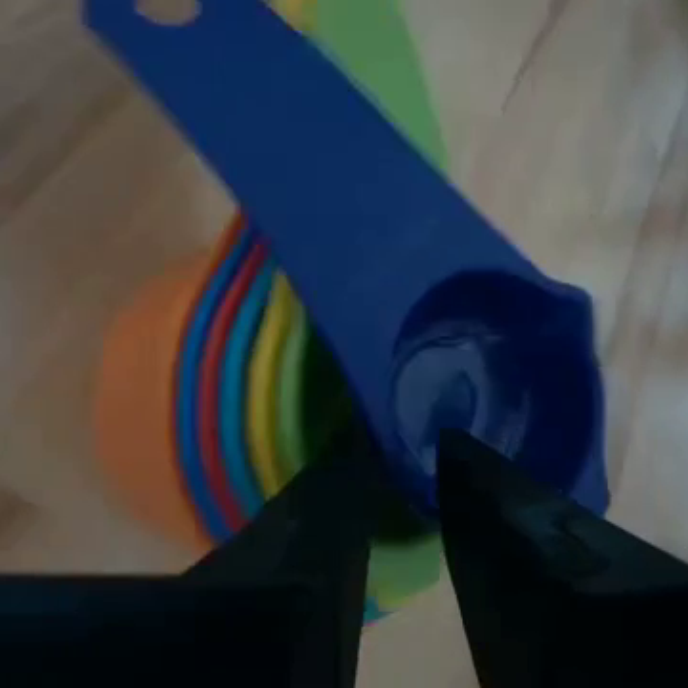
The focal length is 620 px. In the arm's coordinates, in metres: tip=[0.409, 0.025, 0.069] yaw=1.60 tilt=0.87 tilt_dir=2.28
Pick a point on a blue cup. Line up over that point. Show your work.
Blue cup: at (492, 383)
Where the gripper would land: (200, 453)
Gap right in the image ≈ 0.017 m
Gap up in the image ≈ 0.014 m
Image right, in the arm's axes = (cos(yaw), sin(yaw)) = (cos(1.60), sin(1.60)) = (-0.029, 1.000)
Image up, in the arm's axes = (-sin(yaw), cos(yaw)) = (-1.000, -0.029)
Move = gap right * image right + gap up * image up = 0.017 * (-0.029, 1.000) + 0.014 * (-1.000, -0.029) = (-0.014, 0.017) m
Target = tip + move = (0.409, 0.025) + (-0.014, 0.017) = (0.395, 0.042) m
Length of the move = sqrt((-0.014)^2 + 0.017^2) = 0.022 m
Lined up to begin with (within 0.02 m)? 0.022 >= 0.02, so no
